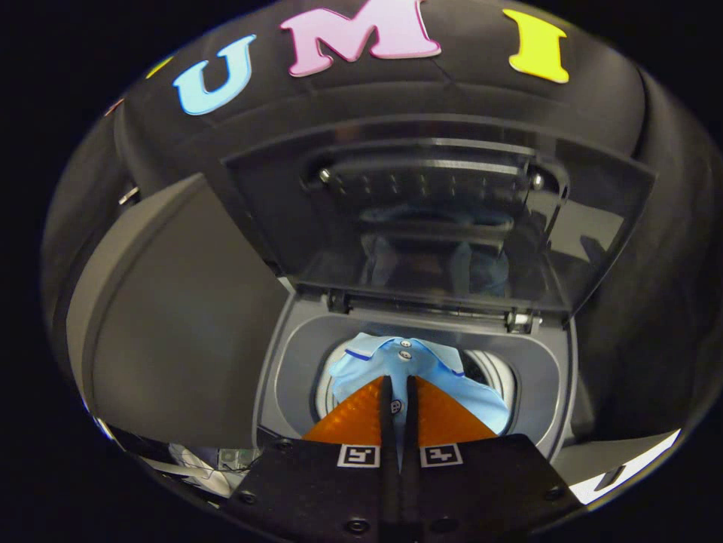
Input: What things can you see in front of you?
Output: A washing machine with an open lid, a light blue garment, wall letters, a dark backdrop and gripper fingers
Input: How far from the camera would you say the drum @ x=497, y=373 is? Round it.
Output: about 27cm
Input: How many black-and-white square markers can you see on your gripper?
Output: Two markers
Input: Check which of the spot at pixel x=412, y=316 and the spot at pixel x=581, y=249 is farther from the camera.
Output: the spot at pixel x=412, y=316
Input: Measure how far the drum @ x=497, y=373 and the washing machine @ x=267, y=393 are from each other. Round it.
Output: about 32cm
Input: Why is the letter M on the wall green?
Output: The letter M isn't green; it is pink.
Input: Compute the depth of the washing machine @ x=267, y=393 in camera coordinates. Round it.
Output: about 29cm
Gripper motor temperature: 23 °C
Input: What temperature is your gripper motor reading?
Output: My gripper motor is reading 23 °C.
